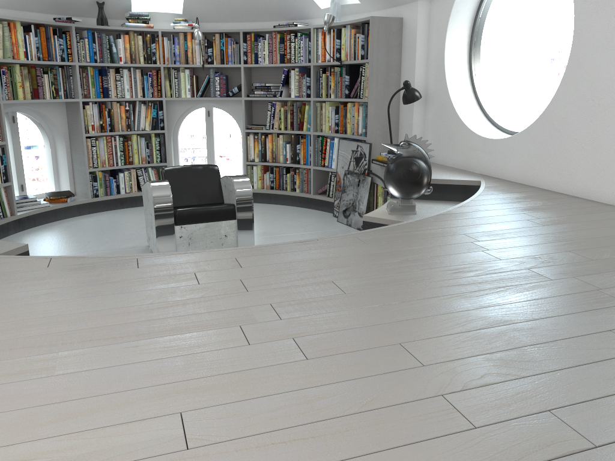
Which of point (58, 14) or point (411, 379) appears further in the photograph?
point (58, 14)

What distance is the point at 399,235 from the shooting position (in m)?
2.60

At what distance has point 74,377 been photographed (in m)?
1.32

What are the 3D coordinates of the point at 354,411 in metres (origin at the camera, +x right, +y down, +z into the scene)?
(0.10, 0.44, 1.18)

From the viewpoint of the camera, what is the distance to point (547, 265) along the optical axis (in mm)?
2154

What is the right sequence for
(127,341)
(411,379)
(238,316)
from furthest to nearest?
(238,316)
(127,341)
(411,379)

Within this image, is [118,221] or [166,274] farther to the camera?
[118,221]

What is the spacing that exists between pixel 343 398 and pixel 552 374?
0.54 m

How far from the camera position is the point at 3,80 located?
506 centimetres

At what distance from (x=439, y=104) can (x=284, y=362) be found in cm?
400

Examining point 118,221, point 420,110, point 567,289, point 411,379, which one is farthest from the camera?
point 118,221

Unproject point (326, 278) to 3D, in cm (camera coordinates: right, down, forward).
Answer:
(7, 24, 200)

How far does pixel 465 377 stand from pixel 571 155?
2.70 metres

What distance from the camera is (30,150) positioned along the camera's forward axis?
23826mm

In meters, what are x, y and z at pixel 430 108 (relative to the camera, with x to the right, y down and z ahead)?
(1.17, -1.00, 5.06)

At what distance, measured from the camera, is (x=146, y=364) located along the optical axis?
54.6 inches

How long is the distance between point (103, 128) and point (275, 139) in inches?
77.1

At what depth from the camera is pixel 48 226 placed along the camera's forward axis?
551 centimetres

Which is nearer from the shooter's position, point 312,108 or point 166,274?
point 166,274

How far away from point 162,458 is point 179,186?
12.6 ft

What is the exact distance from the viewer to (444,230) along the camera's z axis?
2.68 metres

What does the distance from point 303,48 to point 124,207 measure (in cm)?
279

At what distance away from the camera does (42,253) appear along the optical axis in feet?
15.2
